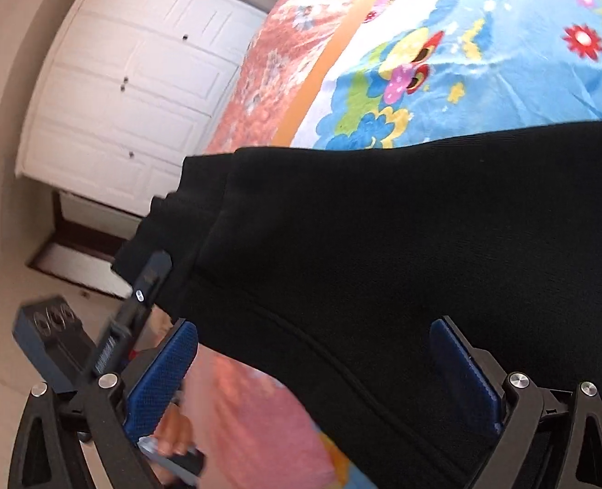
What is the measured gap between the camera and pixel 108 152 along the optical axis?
5.246ft

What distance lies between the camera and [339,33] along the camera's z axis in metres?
0.436

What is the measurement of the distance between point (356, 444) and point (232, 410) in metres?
0.261

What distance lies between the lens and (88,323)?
203.5 centimetres

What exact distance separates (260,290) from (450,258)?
0.451 feet

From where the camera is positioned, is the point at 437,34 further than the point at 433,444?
Yes

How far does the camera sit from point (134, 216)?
1.954 metres

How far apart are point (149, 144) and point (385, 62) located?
6.197 feet

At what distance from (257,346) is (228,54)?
2.001m

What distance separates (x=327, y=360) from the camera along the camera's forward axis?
185mm

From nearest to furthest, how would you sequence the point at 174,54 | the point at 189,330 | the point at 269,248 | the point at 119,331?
the point at 189,330 → the point at 119,331 → the point at 269,248 → the point at 174,54

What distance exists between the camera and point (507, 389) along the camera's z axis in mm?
58

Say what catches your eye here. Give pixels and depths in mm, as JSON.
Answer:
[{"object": "pants", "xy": [405, 236], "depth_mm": 168}]

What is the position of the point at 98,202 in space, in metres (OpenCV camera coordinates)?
(-1.561, -0.316, 1.759)

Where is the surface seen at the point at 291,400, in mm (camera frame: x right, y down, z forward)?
(-11, 159, 258)

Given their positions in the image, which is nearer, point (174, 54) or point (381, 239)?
point (381, 239)

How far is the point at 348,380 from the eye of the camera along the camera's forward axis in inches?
6.67

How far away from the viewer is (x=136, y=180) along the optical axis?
1780mm
